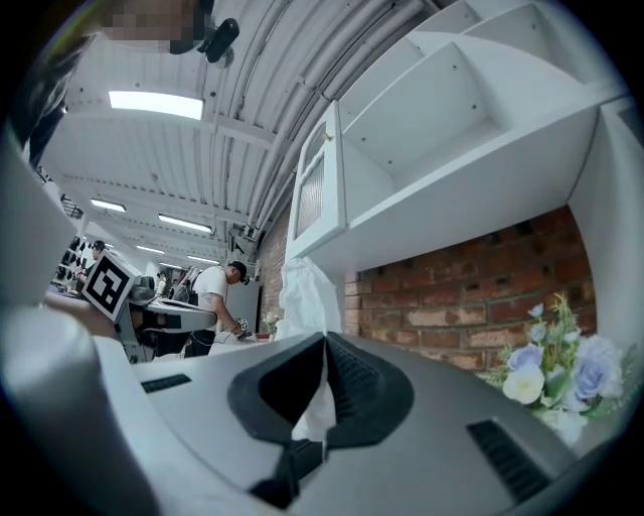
the depth at the surface at 385,186? [mm] Format: JSON
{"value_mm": 416}
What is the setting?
Large indoor workspace
What depth would a depth sensor at the camera report for the surface at 205,280? [mm] Format: JSON
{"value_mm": 1084}
Camera-to-spot at pixel 303,295 range? [mm] Format: JSON
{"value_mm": 136}
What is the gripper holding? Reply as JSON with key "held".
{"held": "thin white tissue-like material"}
Estimate depth: the surface at 340,159. [mm] Format: JSON
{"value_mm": 323}
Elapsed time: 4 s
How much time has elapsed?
4 seconds
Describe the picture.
A fisheye view shows a dark-tipped gripper with thin white material, white cabinets above a brick wall, a bunch of flowers, and people working in a large room with a white ceiling.
